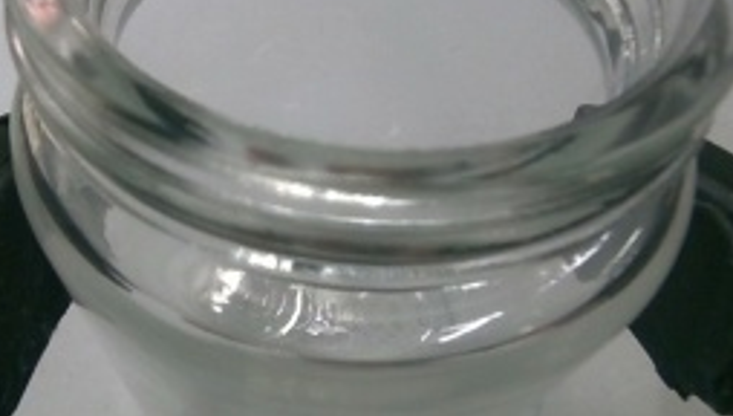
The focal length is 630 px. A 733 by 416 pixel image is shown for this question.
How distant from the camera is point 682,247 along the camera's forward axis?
0.084 meters

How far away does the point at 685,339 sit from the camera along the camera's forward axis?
0.287ft

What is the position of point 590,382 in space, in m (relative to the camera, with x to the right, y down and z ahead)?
(0.057, 0.045, 0.172)

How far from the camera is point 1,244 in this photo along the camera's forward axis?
7.3 cm

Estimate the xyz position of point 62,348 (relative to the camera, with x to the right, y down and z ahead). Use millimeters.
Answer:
(-78, 36, 153)

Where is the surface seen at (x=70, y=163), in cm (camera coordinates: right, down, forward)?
(-4.1, -0.6, 8.2)

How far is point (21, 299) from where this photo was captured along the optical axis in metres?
0.077

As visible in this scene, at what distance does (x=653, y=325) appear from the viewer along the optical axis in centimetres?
9.2

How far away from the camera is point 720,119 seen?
23.6 centimetres

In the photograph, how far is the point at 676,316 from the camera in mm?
88

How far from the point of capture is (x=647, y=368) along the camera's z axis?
176 millimetres

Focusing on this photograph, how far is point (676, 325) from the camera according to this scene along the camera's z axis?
8.8cm
